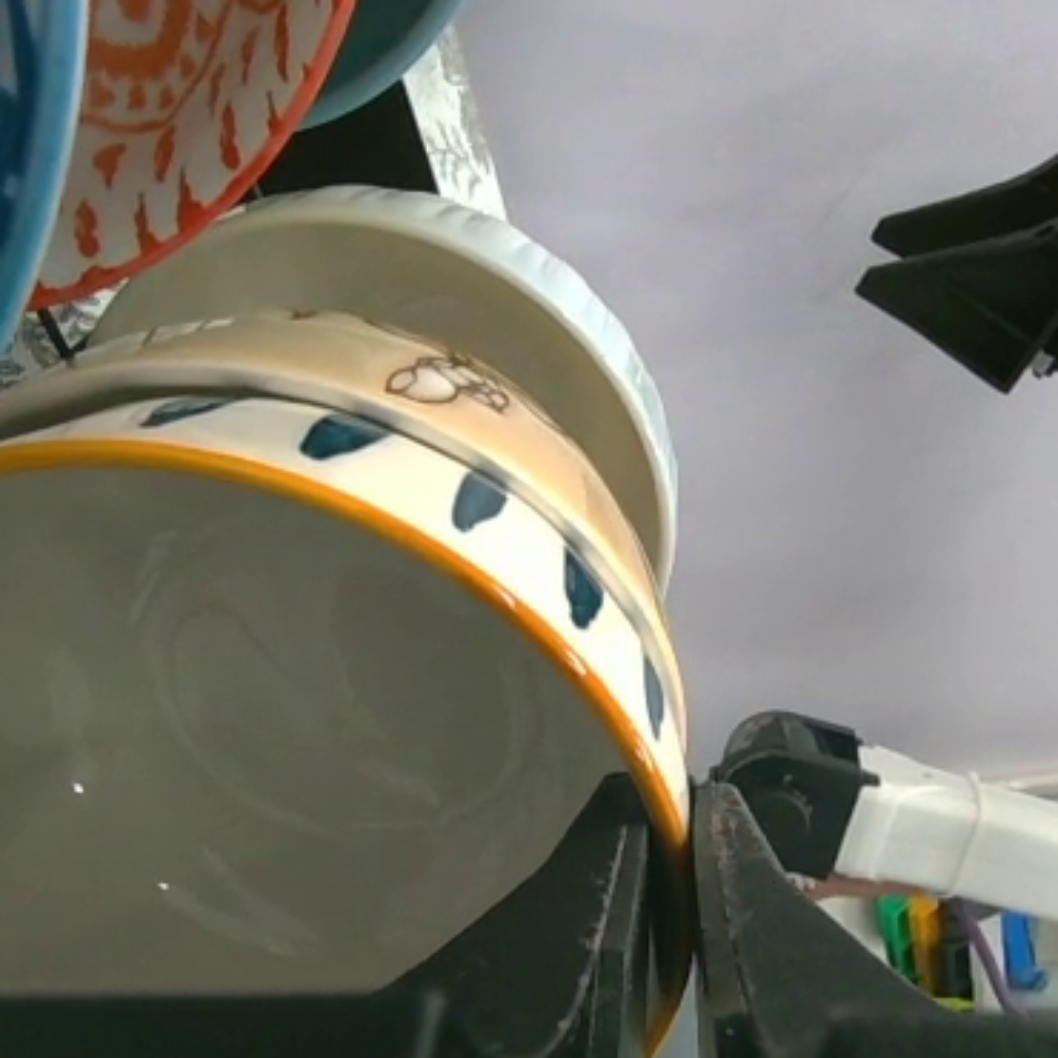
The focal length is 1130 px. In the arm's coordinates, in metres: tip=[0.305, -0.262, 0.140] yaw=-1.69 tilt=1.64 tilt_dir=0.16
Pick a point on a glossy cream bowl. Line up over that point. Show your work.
Glossy cream bowl: pixel (195, 696)
Spot straight below the gripper: (8, 913)
Error right in the picture: about -0.016 m, after correcting for the viewing angle (in raw pixels, the point is right of the landing spot)
Error up in the picture: about 0.024 m
Picture right, in the arm's axes = (cos(yaw), sin(yaw)) = (cos(-1.69), sin(-1.69)) = (-0.119, -0.993)
Picture up, in the arm's axes = (-sin(yaw), cos(yaw)) = (0.993, -0.119)
Move = error right * picture right + error up * picture up = -0.016 * (-0.119, -0.993) + 0.024 * (0.993, -0.119) = (0.026, 0.013) m
Target = tip + move = (0.305, -0.262) + (0.026, 0.013) = (0.331, -0.249) m
Distance to move = sqrt(0.026^2 + 0.013^2) = 0.029 m
Already lined up (within 0.02 m)? 0.029 >= 0.02, so no
